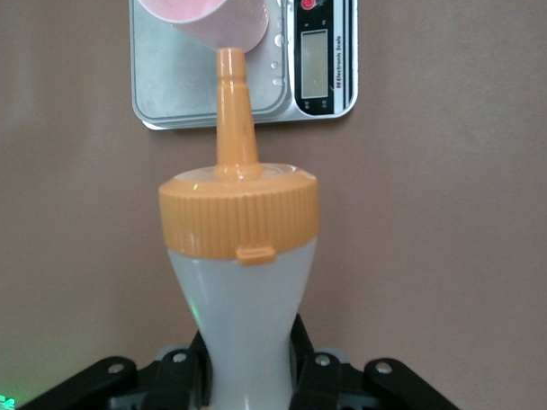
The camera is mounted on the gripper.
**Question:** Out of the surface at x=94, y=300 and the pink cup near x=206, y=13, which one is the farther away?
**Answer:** surface at x=94, y=300

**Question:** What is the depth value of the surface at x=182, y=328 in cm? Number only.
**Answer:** 35.7

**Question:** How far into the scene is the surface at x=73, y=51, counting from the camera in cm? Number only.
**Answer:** 38.1

